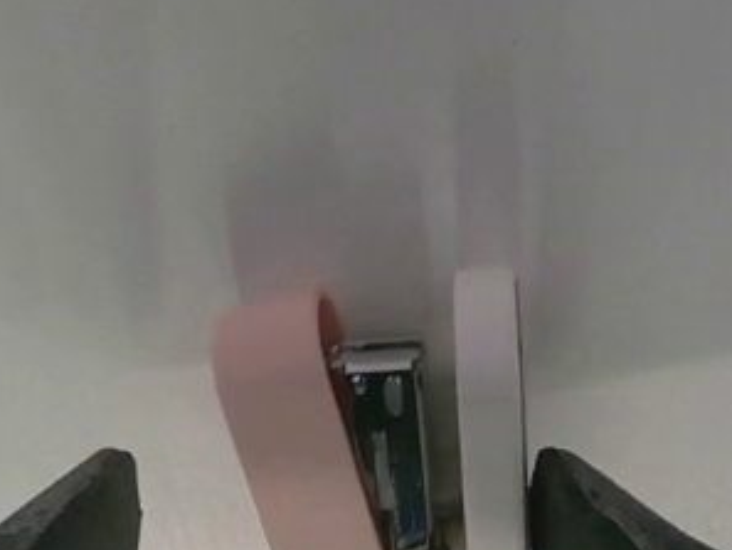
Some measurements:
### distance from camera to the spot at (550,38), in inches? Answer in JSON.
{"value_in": 5.8}

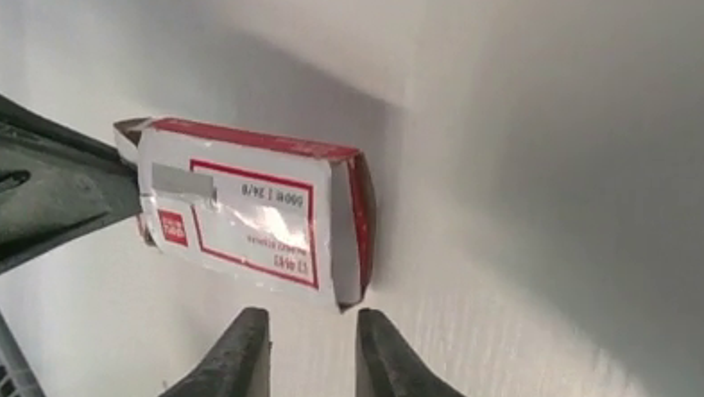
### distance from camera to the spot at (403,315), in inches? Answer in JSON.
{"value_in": 7.1}

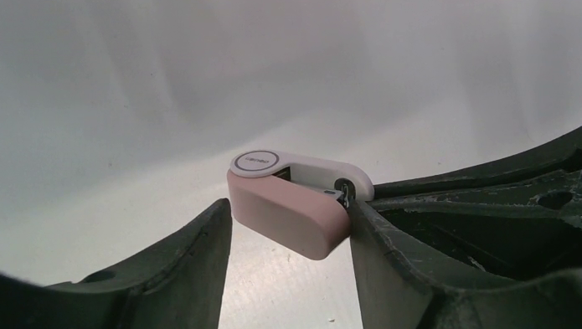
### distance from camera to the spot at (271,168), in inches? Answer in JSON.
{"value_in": 6.5}

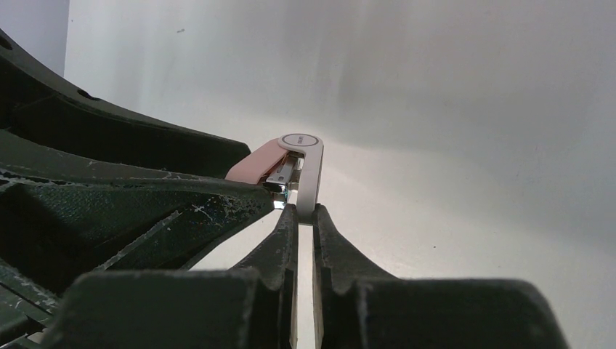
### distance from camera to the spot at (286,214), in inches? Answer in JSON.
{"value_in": 5.0}

